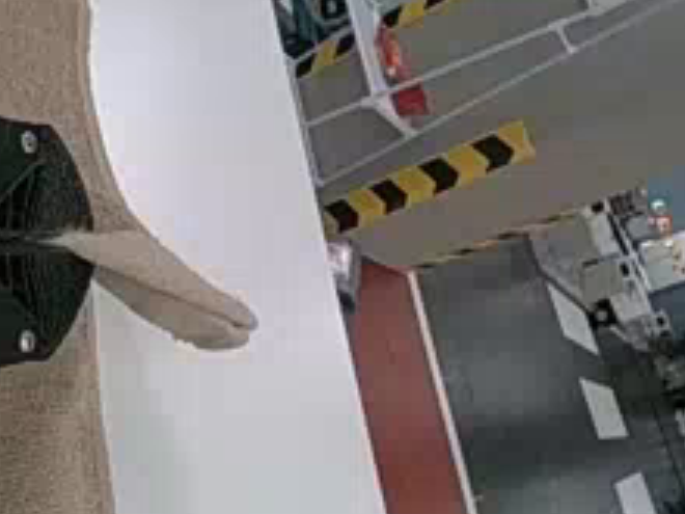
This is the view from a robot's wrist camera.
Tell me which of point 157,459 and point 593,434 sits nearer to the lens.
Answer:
point 157,459
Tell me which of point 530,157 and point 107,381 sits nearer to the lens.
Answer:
point 107,381
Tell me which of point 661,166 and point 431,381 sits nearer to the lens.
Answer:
point 661,166
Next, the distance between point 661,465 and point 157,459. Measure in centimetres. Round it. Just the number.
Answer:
972
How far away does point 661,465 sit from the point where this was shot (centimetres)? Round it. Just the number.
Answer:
873
